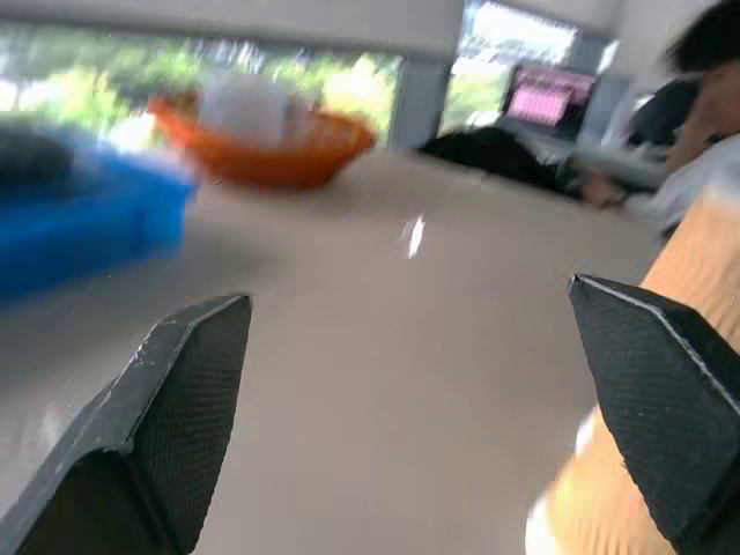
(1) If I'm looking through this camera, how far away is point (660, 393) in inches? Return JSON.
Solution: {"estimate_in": 2.8}
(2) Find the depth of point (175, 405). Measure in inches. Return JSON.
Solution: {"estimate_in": 2.6}
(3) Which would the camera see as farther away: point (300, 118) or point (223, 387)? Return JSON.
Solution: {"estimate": "point (300, 118)"}
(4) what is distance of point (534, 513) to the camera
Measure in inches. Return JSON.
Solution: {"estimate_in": 8.2}
